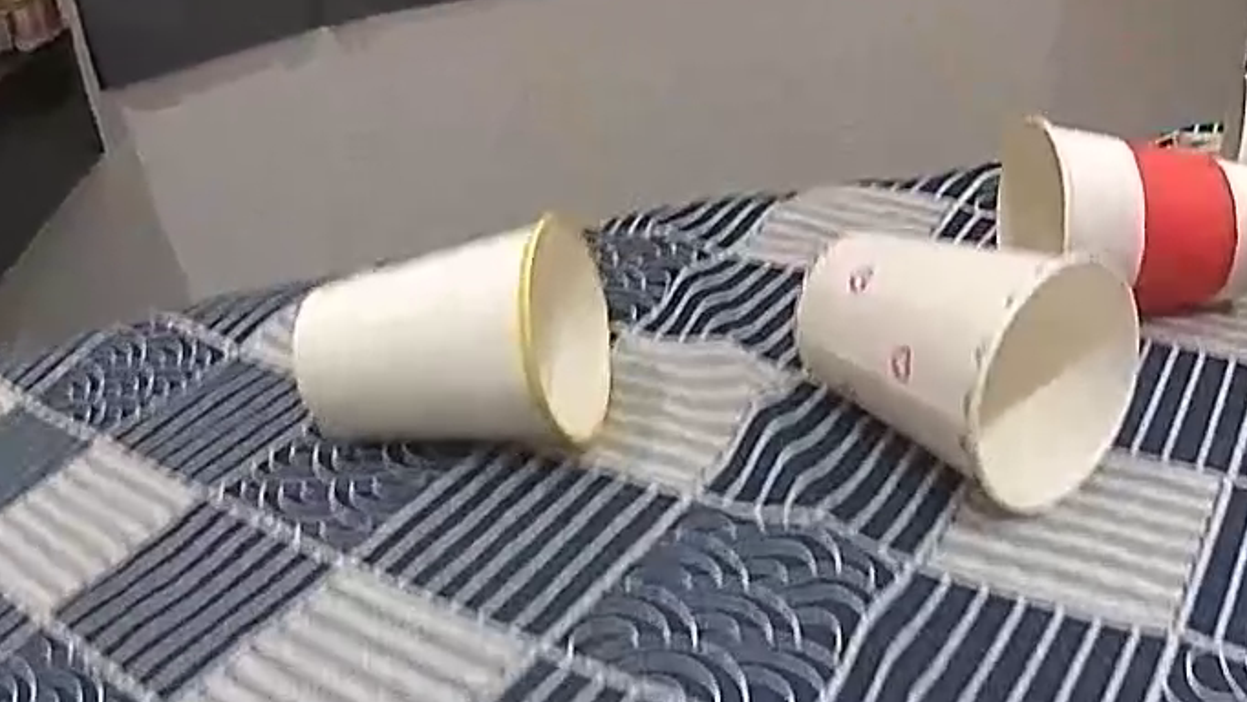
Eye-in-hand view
Q: With the red-banded cup at (x=1141, y=214) as the fixed target, is the plain white cup at (x=452, y=337) moved down or up in the image? Format: JSON
A: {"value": "up"}
Q: Considering the gripper fingers open to 40 mm, is the plain white cup at (x=452, y=337) narrow enough to fit between them? Format: JSON
A: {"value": false}
Q: Taking the red-banded cup at (x=1141, y=214) as reference, does the plain white cup at (x=452, y=337) lie to the right or left of it in the picture? Format: JSON
A: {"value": "left"}
